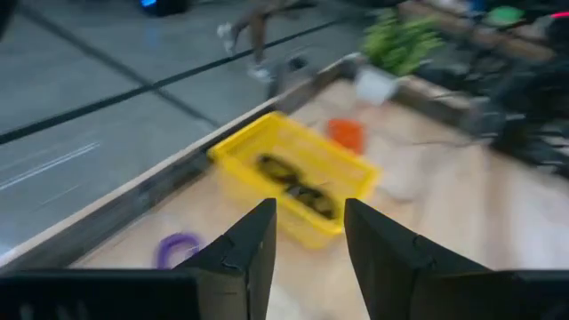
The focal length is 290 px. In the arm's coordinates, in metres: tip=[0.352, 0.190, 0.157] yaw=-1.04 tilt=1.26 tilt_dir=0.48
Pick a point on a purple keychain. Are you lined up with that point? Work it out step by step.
Purple keychain: pixel (180, 241)
Spot straight below the gripper: below the picture
Gap right in the picture ≈ -0.086 m
Gap up in the picture ≈ 0.092 m
Picture right, in the arm's axes = (cos(yaw), sin(yaw)) = (cos(-1.04), sin(-1.04)) = (0.506, -0.862)
Picture up, in the arm's axes = (-sin(yaw), cos(yaw)) = (0.862, 0.506)
Move = gap right × picture right + gap up × picture up = -0.086 × (0.506, -0.862) + 0.092 × (0.862, 0.506) = (0.036, 0.121) m
New position = tip + move = (0.352, 0.190) + (0.036, 0.121) = (0.388, 0.311) m
Distance to move = √(0.036² + 0.121²) = 0.126 m
Lined up (within 0.02 m)? 0.126 ≥ 0.02, so no
